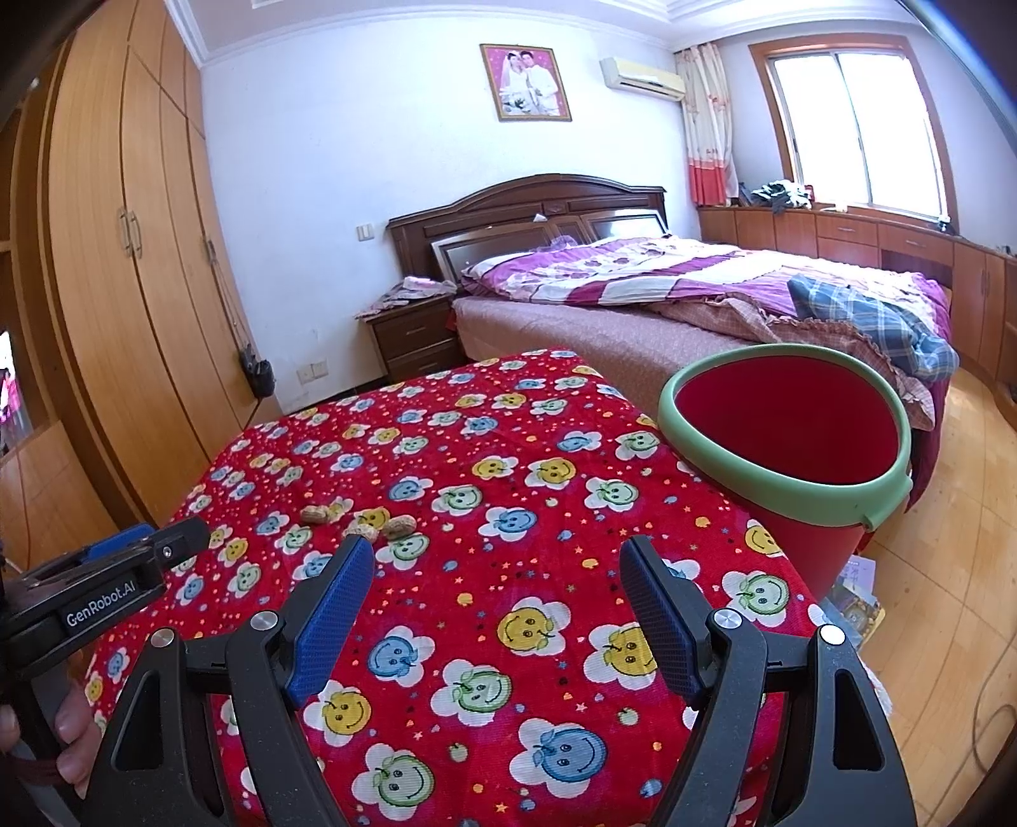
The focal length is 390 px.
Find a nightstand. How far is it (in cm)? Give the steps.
Pixel: (414, 343)
Edge pixels: (377, 349), (451, 330)
Size in pixels = √((451 - 377)² + (349 - 330)²) = 76 px
Physical size ≈ 38.3 cm
Depth = focal length · physical size / size in pixels = 390 · 38.3 / 76 = 196.5 cm
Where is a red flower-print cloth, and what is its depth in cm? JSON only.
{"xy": [496, 688], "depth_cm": 15.6}
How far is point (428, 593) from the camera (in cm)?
21.8
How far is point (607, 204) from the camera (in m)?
2.34
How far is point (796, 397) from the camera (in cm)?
34.2
